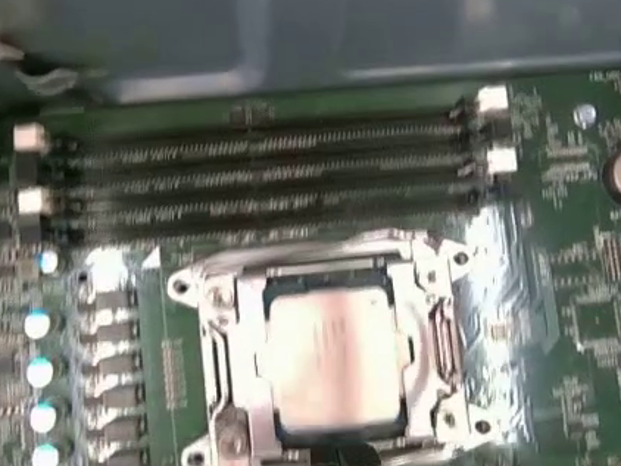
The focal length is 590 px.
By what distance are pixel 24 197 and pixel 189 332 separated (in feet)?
0.216

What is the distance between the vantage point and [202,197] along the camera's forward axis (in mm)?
195

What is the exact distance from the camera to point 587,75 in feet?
0.699

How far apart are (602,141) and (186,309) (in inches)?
6.19

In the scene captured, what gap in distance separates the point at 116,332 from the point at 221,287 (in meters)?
0.036

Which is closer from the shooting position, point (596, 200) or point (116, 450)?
point (116, 450)

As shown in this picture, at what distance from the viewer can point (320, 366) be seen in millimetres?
184

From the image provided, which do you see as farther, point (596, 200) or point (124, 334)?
point (596, 200)

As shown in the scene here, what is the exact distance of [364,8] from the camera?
6.11 inches

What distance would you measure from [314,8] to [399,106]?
0.061 m

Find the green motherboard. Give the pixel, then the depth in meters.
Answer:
[608,324], 0.202 meters

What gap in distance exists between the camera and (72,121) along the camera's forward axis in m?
0.194

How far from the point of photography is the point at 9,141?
19.3 centimetres

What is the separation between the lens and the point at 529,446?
0.638ft

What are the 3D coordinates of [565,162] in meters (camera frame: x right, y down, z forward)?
(0.090, -0.025, 0.208)

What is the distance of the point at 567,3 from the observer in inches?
6.54

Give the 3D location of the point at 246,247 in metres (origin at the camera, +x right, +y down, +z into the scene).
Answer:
(-0.021, 0.005, 0.194)

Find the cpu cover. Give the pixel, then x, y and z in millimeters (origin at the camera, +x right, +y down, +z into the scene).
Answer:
(431, 268), at (40, 12, 194)
